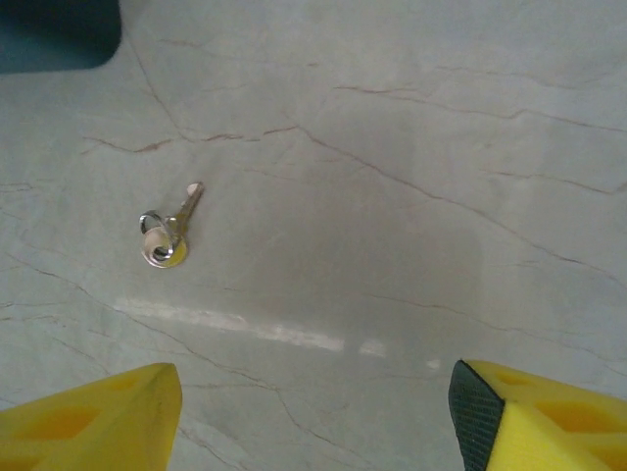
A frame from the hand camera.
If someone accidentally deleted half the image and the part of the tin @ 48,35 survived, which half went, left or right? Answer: Right
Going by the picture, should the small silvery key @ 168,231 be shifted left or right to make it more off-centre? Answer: Left
